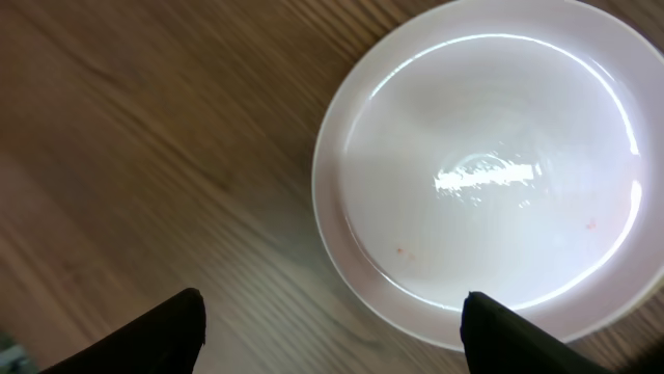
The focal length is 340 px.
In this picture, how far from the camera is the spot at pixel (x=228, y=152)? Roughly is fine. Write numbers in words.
Twenty-three centimetres
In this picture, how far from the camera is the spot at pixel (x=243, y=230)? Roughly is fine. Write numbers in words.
Twenty-four centimetres
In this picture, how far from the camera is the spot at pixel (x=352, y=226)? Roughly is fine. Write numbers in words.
Twenty-two centimetres
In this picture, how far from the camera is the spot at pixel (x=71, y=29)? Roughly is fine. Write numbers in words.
Twenty-five centimetres
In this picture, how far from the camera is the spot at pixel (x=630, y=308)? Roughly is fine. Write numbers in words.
Nineteen centimetres
